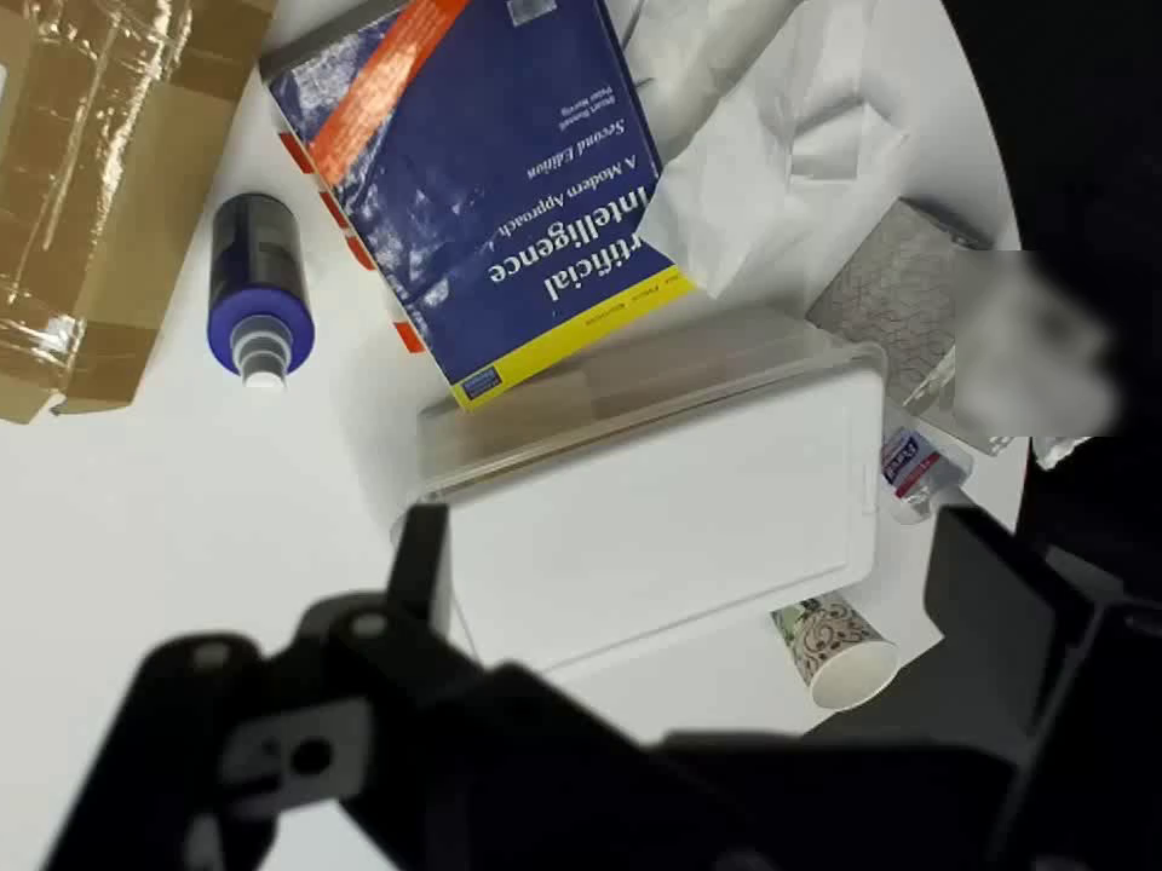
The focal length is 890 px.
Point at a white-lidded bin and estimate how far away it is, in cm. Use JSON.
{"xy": [655, 482], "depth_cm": 57.4}
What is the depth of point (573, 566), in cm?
60.0
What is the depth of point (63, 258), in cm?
46.9
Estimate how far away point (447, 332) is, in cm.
57.0
